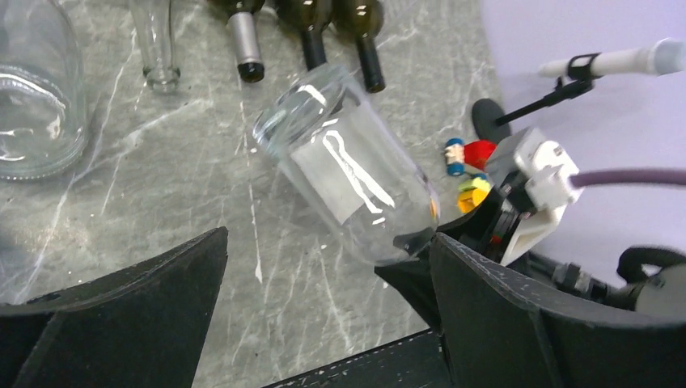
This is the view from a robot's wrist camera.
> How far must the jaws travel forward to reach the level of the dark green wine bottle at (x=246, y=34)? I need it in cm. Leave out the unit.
29.2
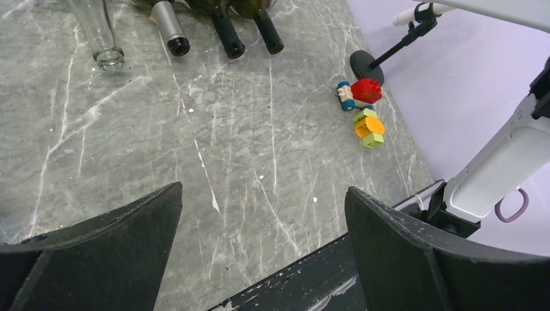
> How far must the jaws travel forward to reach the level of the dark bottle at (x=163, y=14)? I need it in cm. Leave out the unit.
30.2
